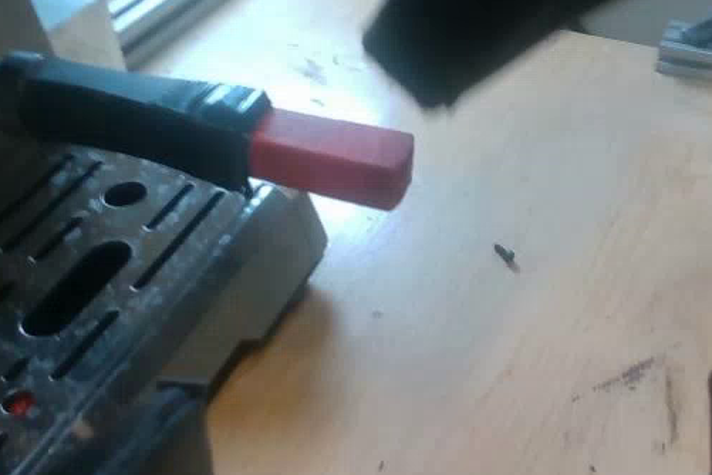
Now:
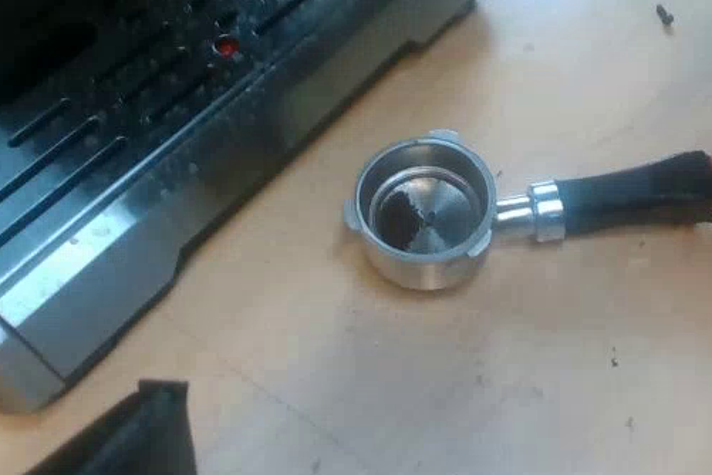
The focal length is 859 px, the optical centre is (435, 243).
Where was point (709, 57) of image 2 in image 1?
[562, 283]
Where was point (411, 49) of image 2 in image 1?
[248, 348]
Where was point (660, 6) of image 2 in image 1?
[496, 244]
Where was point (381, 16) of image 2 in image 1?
[205, 322]
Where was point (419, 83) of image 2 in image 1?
[265, 383]
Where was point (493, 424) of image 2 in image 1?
out of view
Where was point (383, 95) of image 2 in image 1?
[225, 409]
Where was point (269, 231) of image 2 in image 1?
out of view
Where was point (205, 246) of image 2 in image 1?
out of view
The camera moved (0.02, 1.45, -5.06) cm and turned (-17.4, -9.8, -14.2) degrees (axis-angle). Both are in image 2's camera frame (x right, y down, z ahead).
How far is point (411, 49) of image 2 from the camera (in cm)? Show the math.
Match in image 1: (248, 348)
Lens distortion: small
With the camera's turn undone = (248, 348) rotated by (17.4, 9.8, 14.2) degrees = (408, 57)
Parallax in y = 57 − 49 = 8 px, too small to triangulate
Depth by eye ≈ 44.4 cm
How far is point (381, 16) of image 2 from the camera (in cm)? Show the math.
Match in image 1: (205, 322)
Lens distortion: small
With the camera's turn undone = (205, 322) rotated by (17.4, 9.8, 14.2) degrees = (373, 21)
Parallax in x = 373 − 381 = -8 px, too small to triangulate
Depth by eye ≈ 39.4 cm
